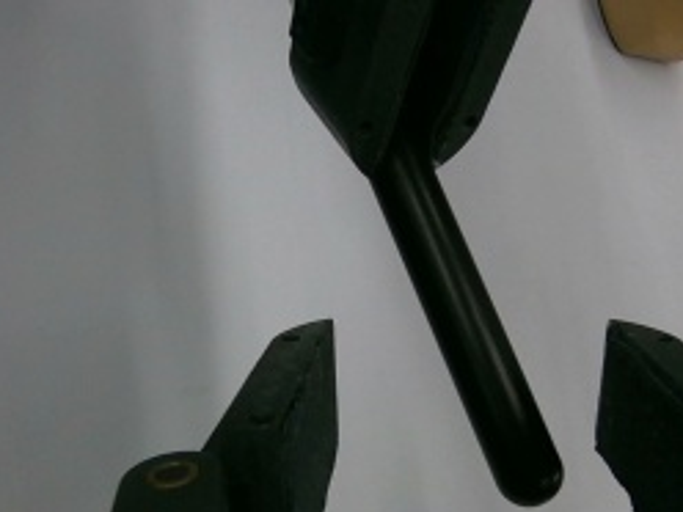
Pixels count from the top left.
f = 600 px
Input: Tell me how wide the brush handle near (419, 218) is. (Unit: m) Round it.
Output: That'd be about 0.01 m.
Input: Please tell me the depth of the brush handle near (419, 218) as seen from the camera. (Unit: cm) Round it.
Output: Roughly 11 cm from the viewpoint.
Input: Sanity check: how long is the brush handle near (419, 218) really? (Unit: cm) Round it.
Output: Roughly 7 cm.
